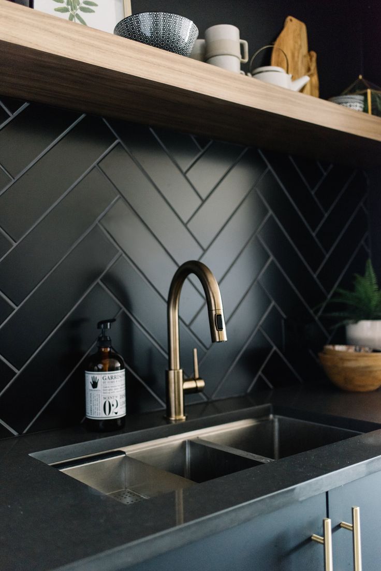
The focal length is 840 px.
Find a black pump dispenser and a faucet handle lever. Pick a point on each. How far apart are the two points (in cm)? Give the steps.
Black pump dispenser: pixel (105, 384), depth ≈ 160.3 cm
Faucet handle lever: pixel (194, 379), depth ≈ 175.2 cm
Gap in the image plane ≈ 17.2 cm
Depth gap = 175.2 - 160.3 = 14.9 cm
Total distance = sqrt(gap in the image plane^2 + depth gap^2) = sqrt(17.2^2 + 14.9^2) = 22.8 cm
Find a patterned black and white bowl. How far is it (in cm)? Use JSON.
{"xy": [160, 31], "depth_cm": 155.3}
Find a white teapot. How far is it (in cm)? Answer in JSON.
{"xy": [277, 74], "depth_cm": 179.8}
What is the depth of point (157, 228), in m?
1.829
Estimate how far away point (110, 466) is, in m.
1.552
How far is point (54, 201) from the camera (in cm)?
167.2
